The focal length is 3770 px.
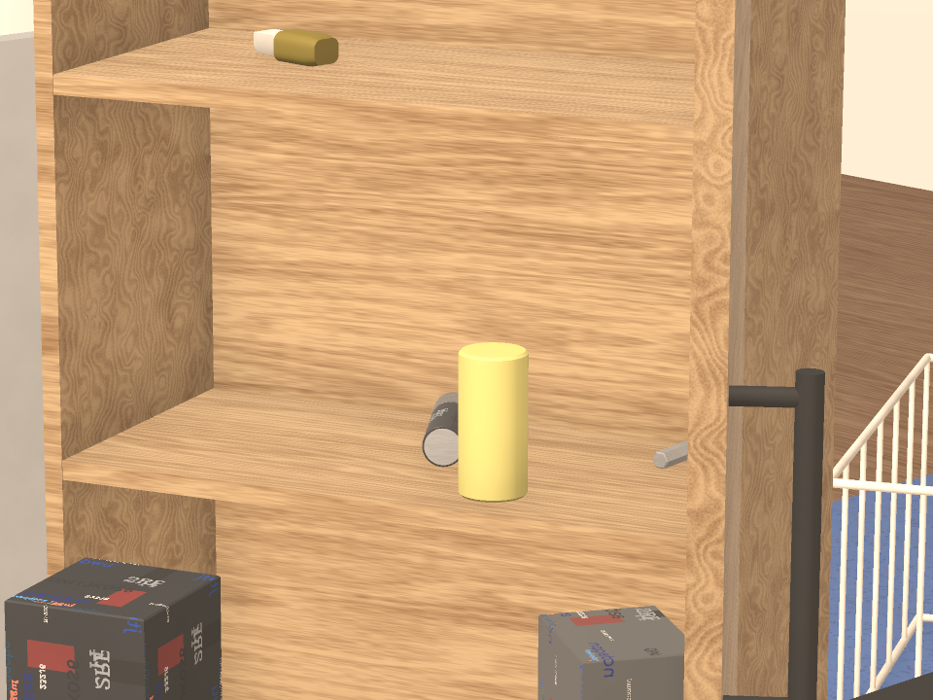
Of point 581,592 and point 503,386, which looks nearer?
point 503,386

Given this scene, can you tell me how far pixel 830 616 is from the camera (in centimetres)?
232.0

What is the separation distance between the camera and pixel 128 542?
6.447 ft

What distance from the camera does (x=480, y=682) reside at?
2008 mm

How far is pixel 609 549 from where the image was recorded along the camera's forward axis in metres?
1.777

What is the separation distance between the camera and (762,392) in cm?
140.0

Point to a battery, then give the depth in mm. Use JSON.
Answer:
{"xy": [443, 432], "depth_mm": 1877}

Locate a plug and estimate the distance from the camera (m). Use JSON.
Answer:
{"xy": [297, 46], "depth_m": 1.867}

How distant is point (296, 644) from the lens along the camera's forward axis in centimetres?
204.9

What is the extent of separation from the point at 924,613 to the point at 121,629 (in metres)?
0.803

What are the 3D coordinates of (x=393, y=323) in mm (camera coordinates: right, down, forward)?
(-39, -14, 1983)

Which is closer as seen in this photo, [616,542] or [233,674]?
[616,542]

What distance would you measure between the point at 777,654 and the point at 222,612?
0.360m

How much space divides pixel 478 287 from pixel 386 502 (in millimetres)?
179

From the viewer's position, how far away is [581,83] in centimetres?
182.5

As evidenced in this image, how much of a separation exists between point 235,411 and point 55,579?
1.052 feet

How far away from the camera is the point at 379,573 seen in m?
2.019

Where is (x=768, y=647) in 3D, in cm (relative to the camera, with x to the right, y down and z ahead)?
(14.7, 14.5, 183.2)

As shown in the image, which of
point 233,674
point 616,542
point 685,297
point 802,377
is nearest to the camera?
point 802,377
